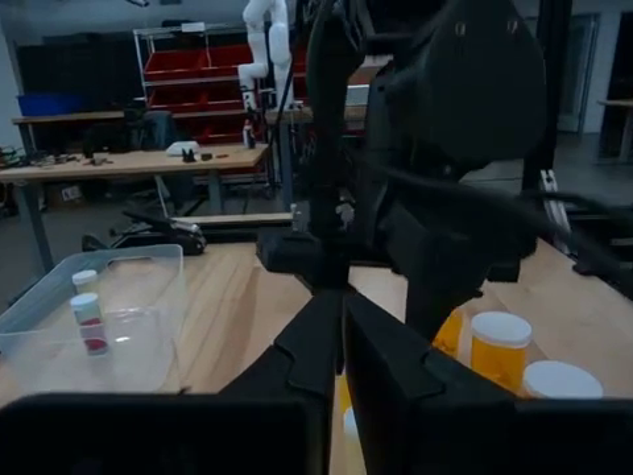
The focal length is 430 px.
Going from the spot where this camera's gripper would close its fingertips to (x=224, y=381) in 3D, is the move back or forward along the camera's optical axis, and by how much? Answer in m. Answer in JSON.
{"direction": "forward", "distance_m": 0.304}

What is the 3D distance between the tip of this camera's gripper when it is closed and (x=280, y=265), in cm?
14.6

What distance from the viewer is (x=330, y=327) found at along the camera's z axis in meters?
0.083

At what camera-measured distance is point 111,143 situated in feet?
9.627

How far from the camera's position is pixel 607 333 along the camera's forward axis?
462 mm

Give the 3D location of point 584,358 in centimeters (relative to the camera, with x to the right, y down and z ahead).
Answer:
(26.5, 11.9, 42.2)

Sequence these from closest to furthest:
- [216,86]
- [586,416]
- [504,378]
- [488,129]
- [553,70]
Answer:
1. [586,416]
2. [488,129]
3. [504,378]
4. [553,70]
5. [216,86]

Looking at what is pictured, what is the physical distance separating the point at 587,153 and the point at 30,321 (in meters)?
5.610

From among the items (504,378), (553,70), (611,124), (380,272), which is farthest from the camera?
(611,124)

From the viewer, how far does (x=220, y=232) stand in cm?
81.0

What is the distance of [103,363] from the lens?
380mm

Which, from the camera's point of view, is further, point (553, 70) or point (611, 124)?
point (611, 124)

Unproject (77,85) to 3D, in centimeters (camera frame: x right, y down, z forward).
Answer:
(-238.6, -151.8, 417.8)

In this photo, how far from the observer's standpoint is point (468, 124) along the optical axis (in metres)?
0.193

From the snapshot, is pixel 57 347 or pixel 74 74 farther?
pixel 74 74

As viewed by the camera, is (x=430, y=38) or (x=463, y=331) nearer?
(x=430, y=38)

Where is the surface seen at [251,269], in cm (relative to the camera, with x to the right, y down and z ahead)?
(-10.3, 5.1, 67.0)

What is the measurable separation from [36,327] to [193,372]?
0.183 meters

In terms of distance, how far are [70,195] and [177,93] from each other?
1522 mm

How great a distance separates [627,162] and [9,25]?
20.547 ft

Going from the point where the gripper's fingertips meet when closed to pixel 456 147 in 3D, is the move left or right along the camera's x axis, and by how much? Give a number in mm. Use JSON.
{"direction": "right", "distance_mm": 56}

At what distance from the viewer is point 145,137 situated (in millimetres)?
2987

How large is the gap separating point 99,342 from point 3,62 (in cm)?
487.4

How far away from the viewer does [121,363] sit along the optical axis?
386mm

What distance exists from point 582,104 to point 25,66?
5980 mm

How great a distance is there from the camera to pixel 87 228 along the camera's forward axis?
352.0 centimetres

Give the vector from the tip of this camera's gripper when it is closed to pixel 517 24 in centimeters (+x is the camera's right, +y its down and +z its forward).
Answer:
(8.1, -11.4, 8.0)
